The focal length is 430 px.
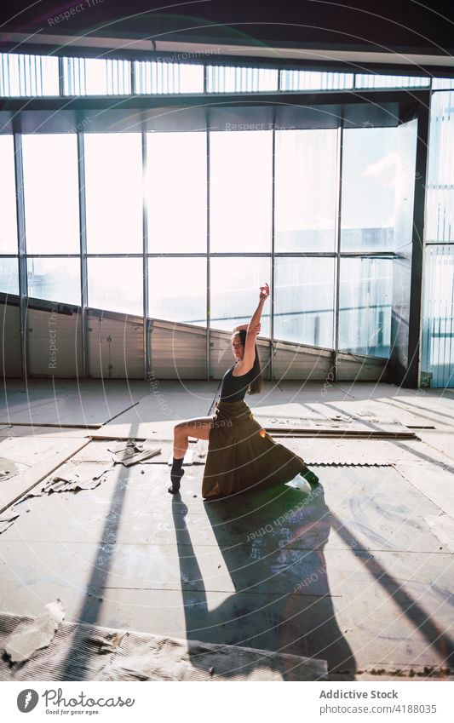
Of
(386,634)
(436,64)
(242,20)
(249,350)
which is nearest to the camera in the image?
(386,634)

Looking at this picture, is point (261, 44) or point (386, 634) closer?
point (386, 634)

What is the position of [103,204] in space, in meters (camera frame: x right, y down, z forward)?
(-2.85, -3.61, 9.85)

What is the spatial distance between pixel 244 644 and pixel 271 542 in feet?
2.95

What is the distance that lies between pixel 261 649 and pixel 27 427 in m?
4.58

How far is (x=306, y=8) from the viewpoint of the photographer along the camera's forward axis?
13.9 ft

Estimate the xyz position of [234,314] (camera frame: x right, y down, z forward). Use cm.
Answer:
(18, -110, 1007)

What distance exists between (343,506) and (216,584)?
4.37 ft

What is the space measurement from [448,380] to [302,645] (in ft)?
27.6

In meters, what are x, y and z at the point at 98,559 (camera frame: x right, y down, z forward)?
(-0.74, 1.13, 2.46)

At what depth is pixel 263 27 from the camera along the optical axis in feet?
15.3

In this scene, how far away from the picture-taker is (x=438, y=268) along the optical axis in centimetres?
874

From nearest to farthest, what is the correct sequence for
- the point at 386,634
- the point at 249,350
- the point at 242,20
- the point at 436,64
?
the point at 386,634
the point at 249,350
the point at 242,20
the point at 436,64

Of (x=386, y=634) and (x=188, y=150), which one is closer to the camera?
(x=386, y=634)

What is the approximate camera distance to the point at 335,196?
377 inches

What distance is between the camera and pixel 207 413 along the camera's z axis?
20.2 ft

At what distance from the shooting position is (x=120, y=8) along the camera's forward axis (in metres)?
4.30

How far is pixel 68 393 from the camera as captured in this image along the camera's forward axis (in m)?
8.16

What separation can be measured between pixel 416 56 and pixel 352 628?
8690 millimetres

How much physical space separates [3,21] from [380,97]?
21.4ft

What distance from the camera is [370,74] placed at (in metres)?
8.25

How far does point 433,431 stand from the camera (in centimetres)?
536

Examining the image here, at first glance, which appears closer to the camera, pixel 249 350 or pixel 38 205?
pixel 249 350
